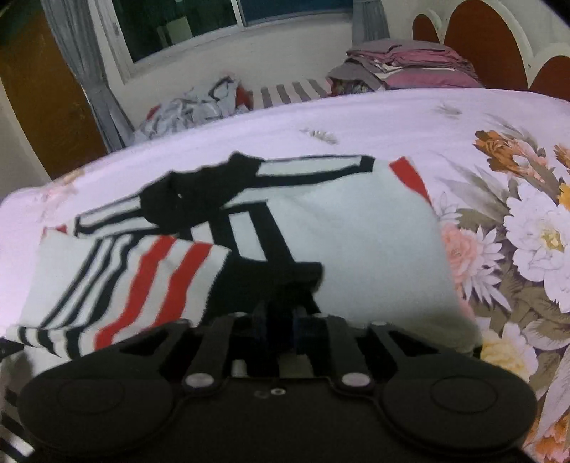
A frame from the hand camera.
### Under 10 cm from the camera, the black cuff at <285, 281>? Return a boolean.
false

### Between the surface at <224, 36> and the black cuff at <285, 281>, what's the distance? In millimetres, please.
roughly 1811 mm

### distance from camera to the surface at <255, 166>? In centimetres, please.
Its depth is about 28.6 cm.

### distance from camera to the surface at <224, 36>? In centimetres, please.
I'd estimate 130.4 cm.

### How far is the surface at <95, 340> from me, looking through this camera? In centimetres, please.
About 15.8 cm.

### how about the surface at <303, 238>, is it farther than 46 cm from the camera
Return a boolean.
false

